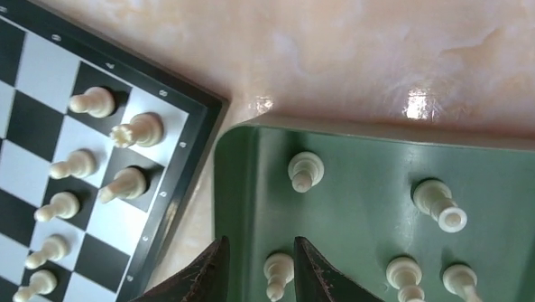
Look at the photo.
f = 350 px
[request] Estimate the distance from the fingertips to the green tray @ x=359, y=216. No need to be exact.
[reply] 78 mm.
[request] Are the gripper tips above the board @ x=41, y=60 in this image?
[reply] No.
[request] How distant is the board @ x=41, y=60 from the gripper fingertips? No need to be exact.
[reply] 156 mm.
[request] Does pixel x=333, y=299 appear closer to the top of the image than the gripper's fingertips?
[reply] No.
